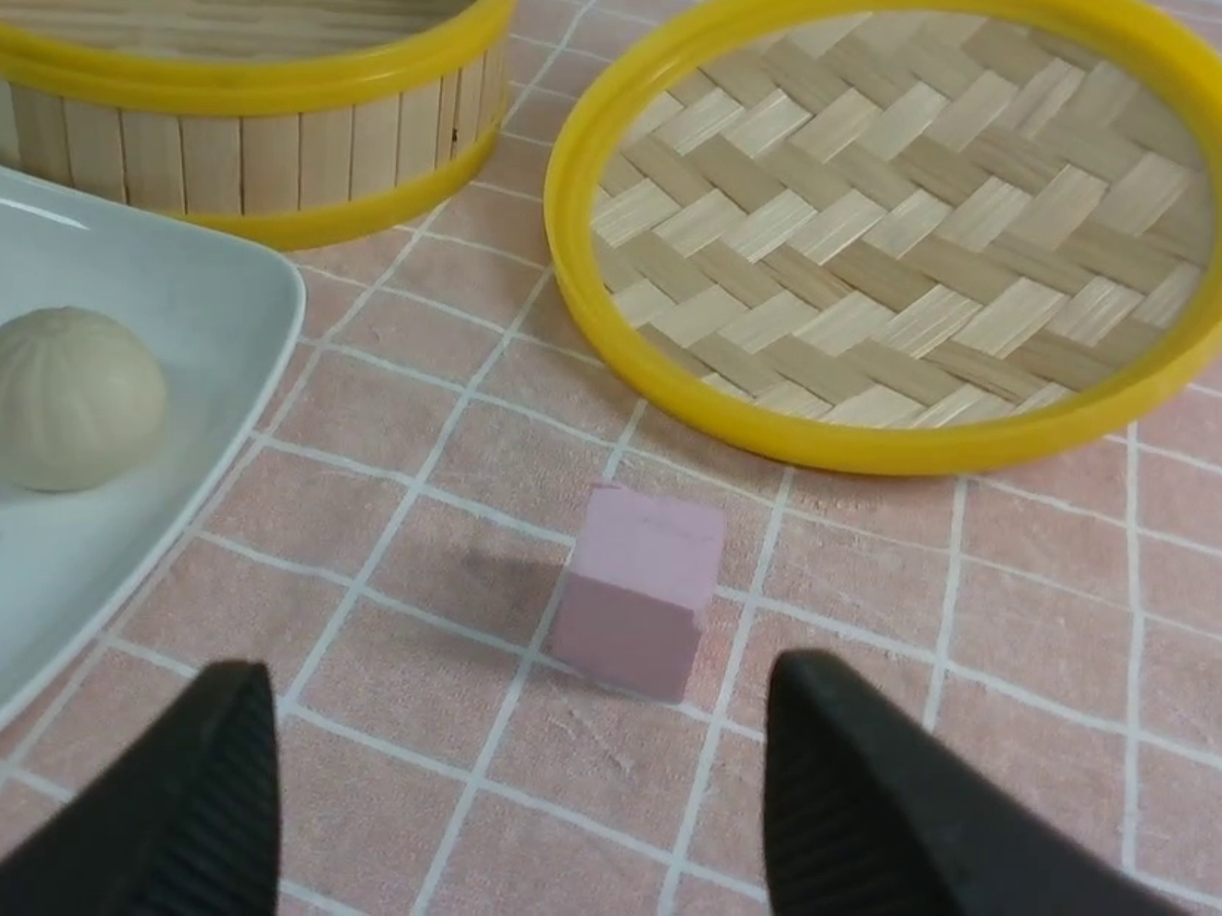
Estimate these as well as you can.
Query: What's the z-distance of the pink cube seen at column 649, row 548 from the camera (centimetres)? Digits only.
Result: 32.1
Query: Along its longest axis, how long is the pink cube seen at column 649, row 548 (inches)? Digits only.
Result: 1.9
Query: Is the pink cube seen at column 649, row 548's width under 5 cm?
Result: yes
